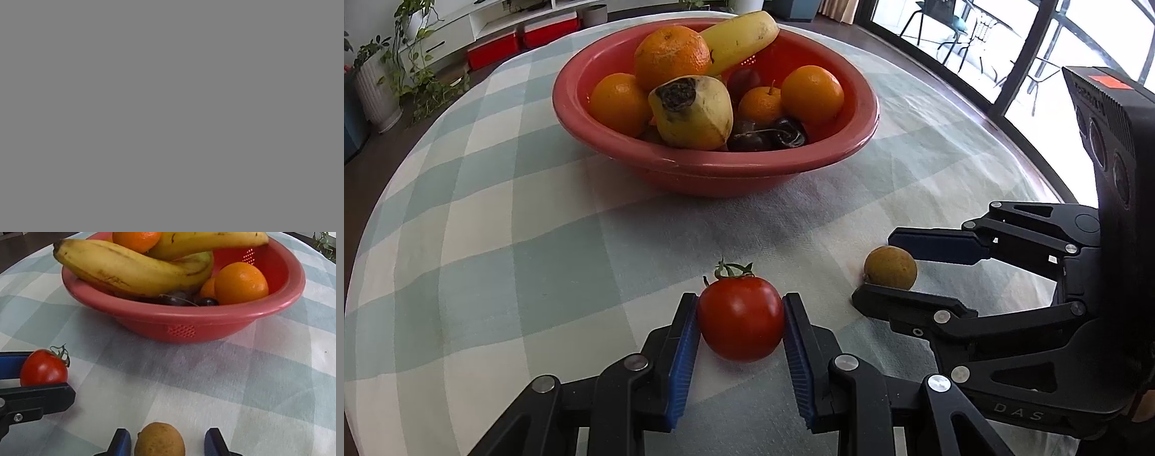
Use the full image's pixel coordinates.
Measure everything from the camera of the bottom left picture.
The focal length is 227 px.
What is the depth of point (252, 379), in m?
0.148
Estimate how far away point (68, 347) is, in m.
0.172
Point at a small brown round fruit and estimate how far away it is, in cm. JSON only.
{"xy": [159, 448], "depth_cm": 10.2}
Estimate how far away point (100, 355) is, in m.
0.165
